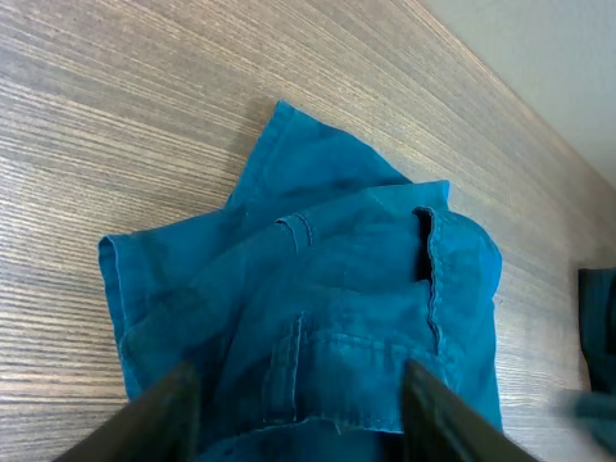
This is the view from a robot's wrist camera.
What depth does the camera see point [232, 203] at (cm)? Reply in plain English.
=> Its depth is about 24.3 cm.
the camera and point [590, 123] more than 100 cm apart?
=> No
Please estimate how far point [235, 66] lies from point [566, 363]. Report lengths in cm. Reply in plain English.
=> roughly 54.4 cm
